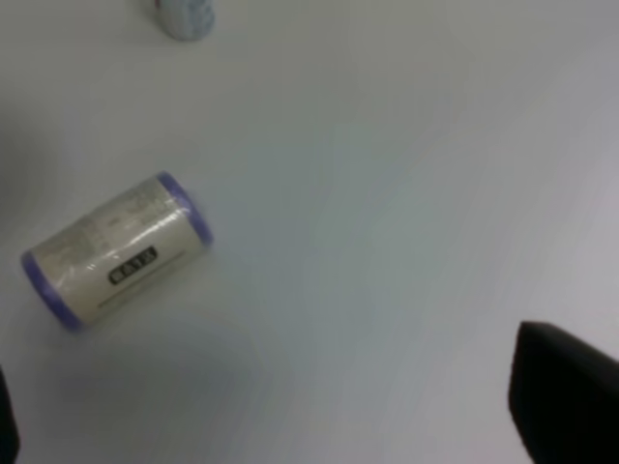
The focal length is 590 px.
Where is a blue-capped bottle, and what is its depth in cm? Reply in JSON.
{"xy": [185, 14], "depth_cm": 50.5}
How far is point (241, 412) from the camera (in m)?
0.381
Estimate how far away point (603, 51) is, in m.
0.495
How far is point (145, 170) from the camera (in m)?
0.474
